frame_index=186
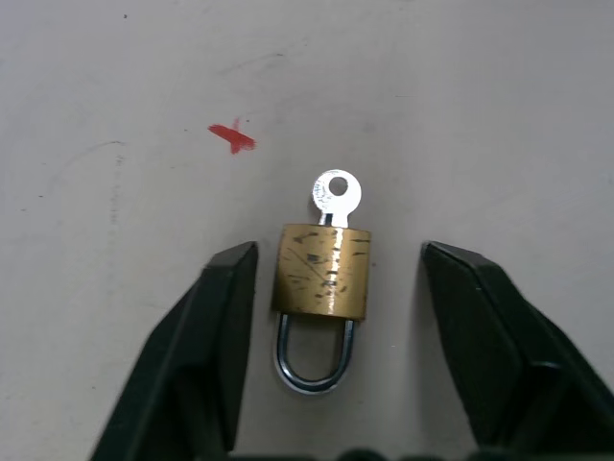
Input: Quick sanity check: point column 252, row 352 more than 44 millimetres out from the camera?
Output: yes
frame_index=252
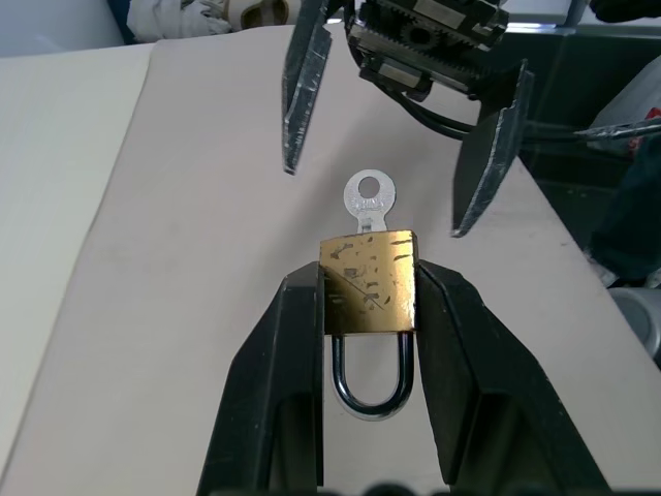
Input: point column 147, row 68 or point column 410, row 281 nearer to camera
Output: point column 410, row 281
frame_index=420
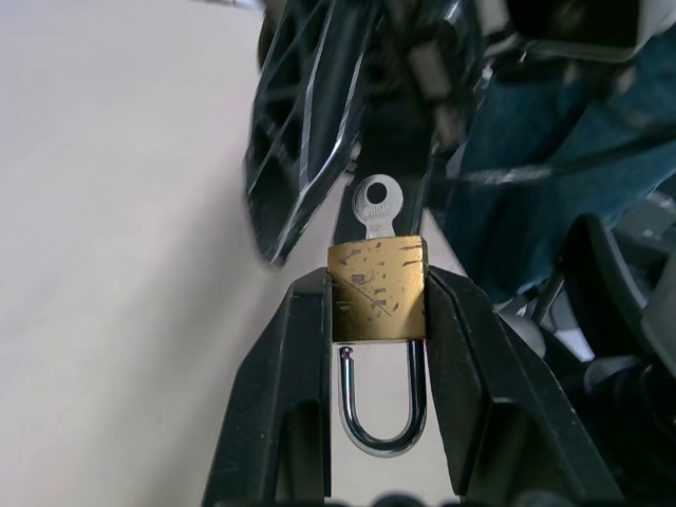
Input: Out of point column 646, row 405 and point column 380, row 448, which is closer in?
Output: point column 380, row 448
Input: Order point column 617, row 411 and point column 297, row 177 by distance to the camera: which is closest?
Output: point column 297, row 177
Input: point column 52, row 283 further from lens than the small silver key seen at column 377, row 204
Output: yes
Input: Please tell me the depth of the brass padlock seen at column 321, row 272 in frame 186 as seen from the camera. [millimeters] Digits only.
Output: 93
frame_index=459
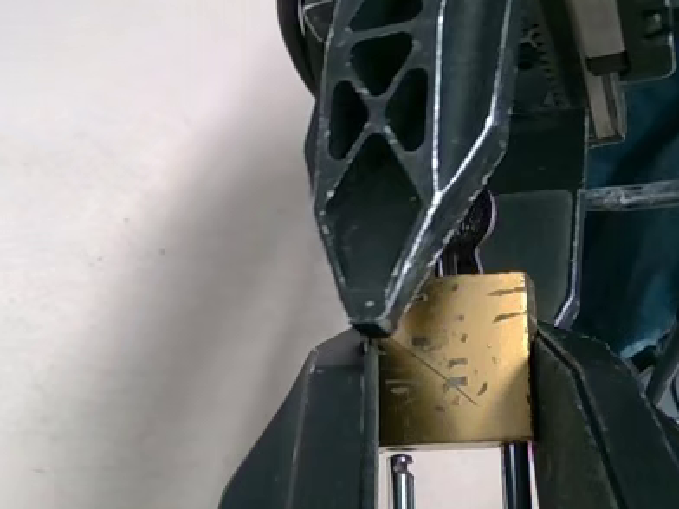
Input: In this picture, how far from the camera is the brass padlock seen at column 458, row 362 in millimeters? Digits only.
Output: 88
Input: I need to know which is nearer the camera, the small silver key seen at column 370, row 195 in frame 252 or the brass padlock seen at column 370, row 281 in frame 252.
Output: brass padlock
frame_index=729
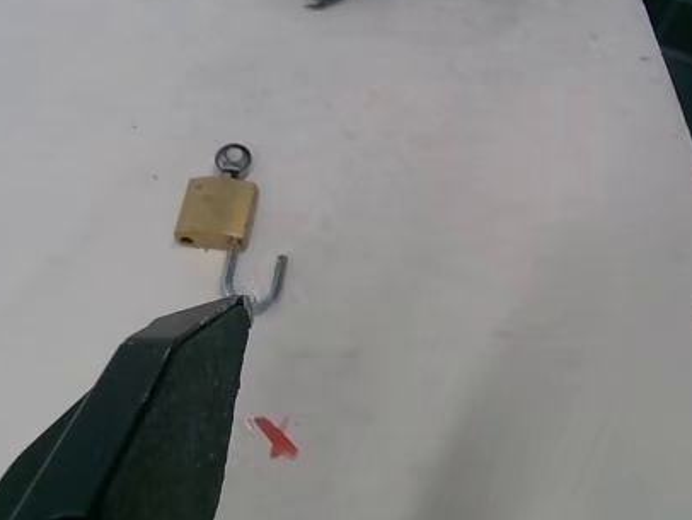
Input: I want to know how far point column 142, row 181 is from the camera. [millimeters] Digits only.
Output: 233
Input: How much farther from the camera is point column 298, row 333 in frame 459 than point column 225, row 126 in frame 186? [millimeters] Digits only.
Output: 145
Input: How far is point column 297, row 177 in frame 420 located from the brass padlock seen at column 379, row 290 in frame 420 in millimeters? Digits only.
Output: 30
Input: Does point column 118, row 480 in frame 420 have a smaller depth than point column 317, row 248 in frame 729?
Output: yes
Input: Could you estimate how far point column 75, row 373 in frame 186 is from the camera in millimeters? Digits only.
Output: 98
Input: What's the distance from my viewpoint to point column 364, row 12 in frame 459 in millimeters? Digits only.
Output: 90
